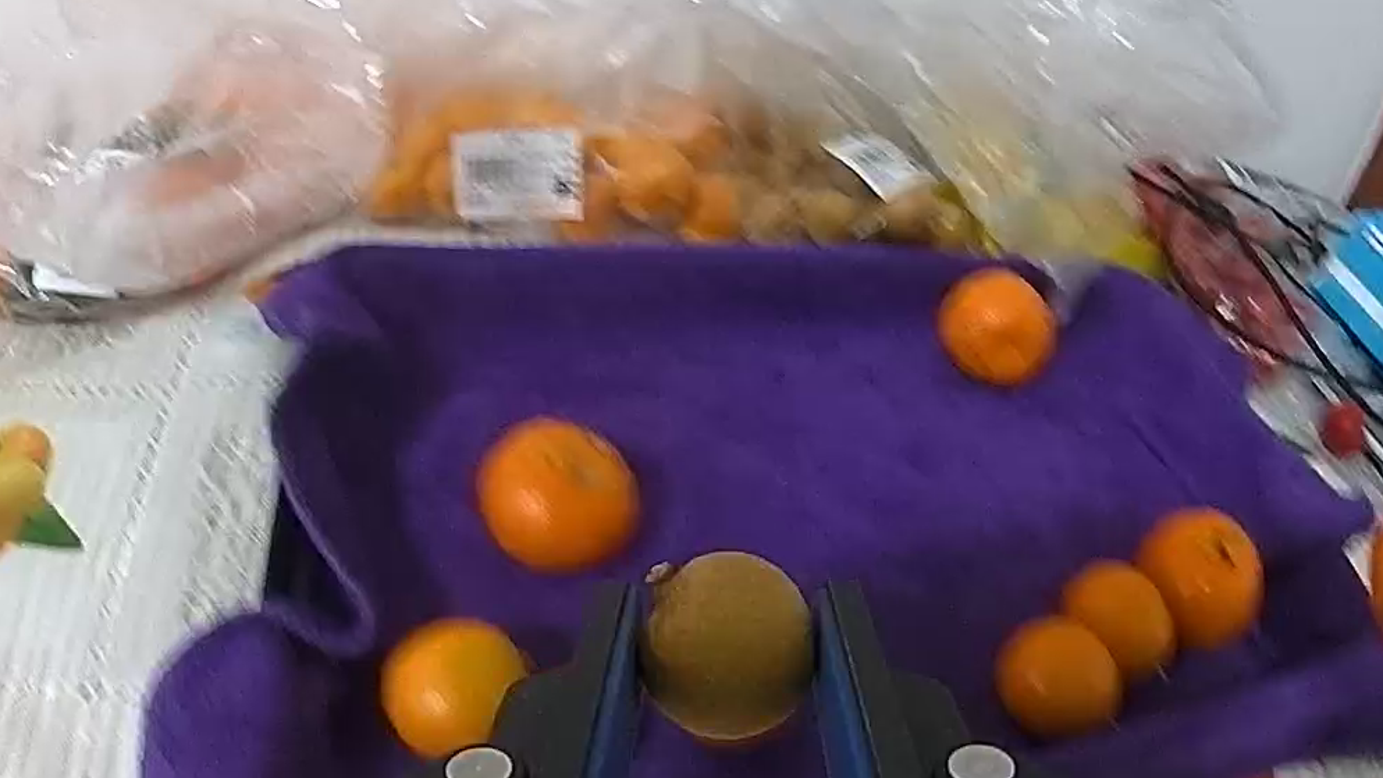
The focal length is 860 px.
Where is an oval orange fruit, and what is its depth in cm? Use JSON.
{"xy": [555, 489], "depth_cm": 21.8}
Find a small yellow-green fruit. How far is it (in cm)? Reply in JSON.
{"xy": [725, 657], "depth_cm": 10.7}
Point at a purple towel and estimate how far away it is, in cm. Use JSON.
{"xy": [779, 394], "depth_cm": 30.3}
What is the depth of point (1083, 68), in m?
0.197
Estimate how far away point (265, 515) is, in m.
0.233
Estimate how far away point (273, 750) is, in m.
0.150
